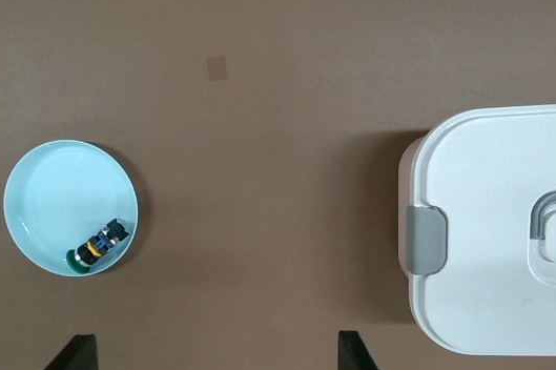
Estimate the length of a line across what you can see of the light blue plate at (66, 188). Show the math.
Real size ≈ 18.2 cm
Opposite edges: (70, 140), (70, 275)
Size in pixels = 275 - 140 = 135 px
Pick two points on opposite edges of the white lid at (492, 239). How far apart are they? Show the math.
Real size ≈ 23.1 cm
Opposite edges: (492, 109), (492, 353)
Size in pixels = 353 - 109 = 244 px
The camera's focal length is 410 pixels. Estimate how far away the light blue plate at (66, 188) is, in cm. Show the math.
Distance from the camera = focal length · real size / size in pixels = 410 · 18.2 / 135 = 55.3 cm
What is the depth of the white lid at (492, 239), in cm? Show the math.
Distance from the camera = focal length · real size / size in pixels = 410 · 23.1 / 244 = 38.8 cm
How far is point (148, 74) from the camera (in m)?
0.530
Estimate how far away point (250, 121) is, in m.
0.528
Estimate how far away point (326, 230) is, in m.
0.539
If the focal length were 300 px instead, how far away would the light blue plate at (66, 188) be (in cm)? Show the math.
Distance from the camera = focal length · real size / size in pixels = 300 · 18.2 / 135 = 40.4 cm
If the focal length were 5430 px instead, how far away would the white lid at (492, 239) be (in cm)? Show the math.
Distance from the camera = focal length · real size / size in pixels = 5430 · 23.1 / 244 = 514.1 cm
